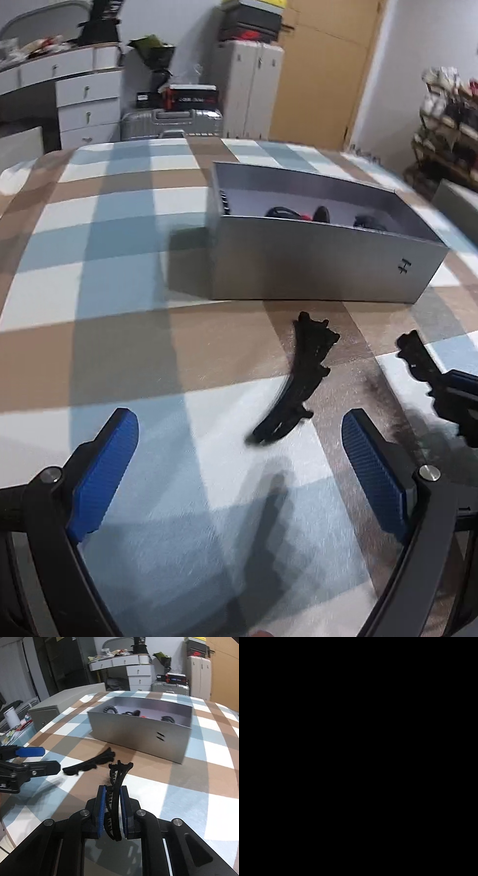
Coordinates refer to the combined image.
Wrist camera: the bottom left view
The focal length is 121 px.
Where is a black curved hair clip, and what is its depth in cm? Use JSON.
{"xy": [117, 784], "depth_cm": 12.1}
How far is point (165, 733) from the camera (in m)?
0.149
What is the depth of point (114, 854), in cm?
9.6
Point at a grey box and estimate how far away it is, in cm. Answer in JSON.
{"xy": [139, 737], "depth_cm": 18.3}
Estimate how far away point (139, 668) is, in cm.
126.6
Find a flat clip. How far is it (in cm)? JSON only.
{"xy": [90, 766], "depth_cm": 19.0}
